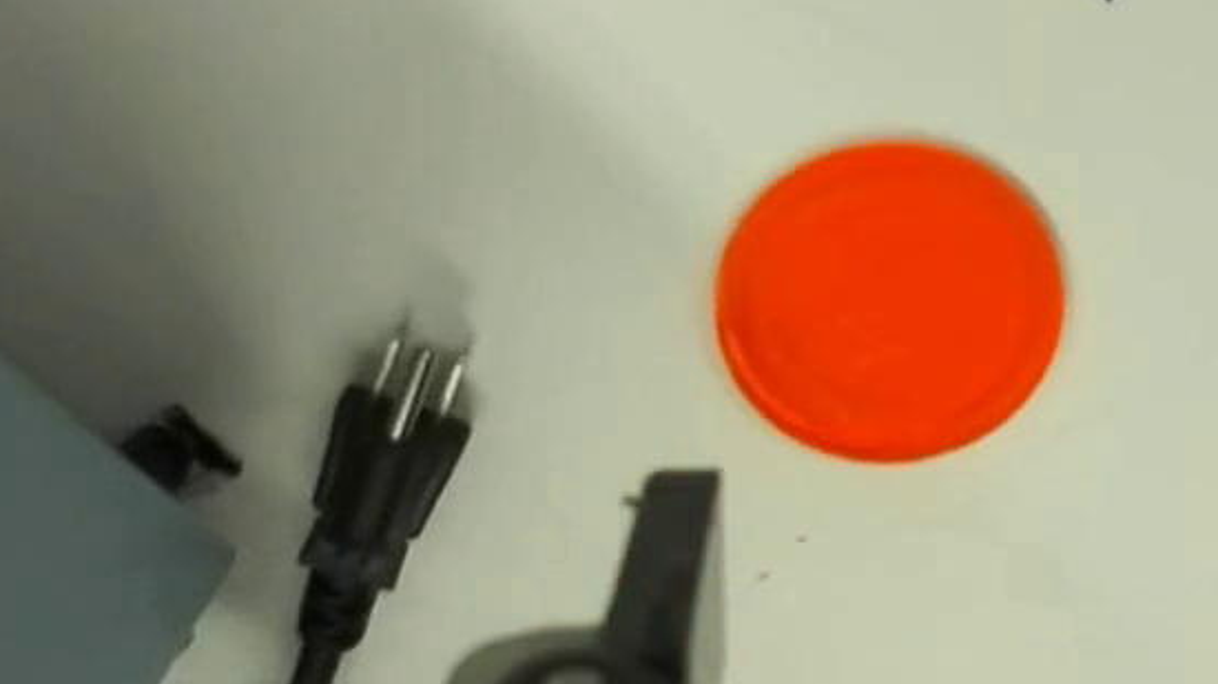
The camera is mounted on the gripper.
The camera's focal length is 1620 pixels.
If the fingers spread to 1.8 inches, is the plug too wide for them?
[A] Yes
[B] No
B
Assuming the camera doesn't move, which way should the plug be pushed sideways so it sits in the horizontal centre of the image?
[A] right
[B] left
A
